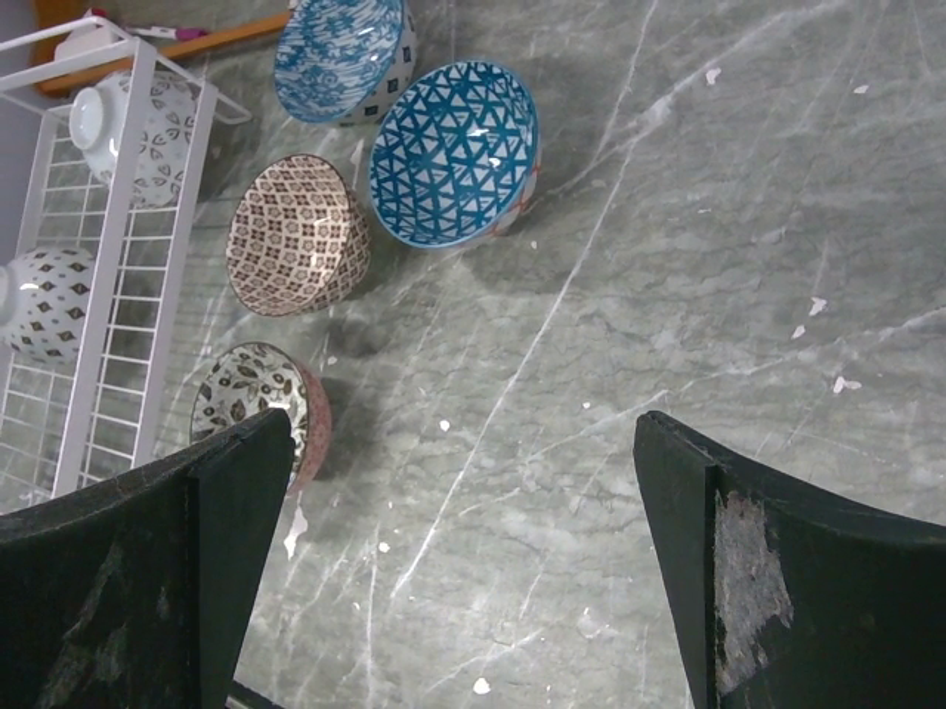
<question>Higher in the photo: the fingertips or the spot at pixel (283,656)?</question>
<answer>The fingertips</answer>
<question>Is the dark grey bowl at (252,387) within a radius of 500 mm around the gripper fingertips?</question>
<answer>Yes</answer>
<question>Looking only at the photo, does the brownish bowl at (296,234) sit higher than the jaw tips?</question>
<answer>Yes</answer>
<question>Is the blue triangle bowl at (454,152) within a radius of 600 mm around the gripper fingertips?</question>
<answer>Yes</answer>
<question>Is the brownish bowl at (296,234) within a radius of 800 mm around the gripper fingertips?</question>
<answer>Yes</answer>
